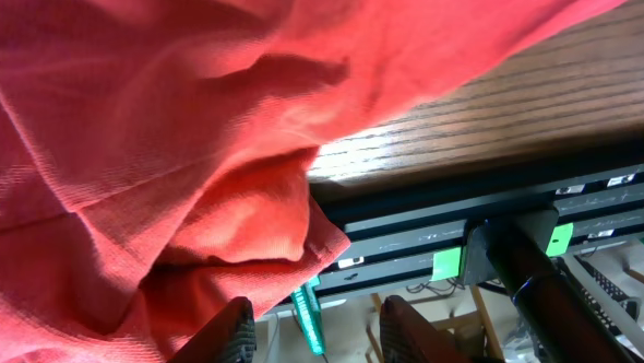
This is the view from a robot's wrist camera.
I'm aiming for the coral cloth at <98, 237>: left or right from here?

left

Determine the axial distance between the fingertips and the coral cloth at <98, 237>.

17 millimeters

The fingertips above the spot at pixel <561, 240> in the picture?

no

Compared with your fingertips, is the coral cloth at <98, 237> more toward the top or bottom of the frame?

top

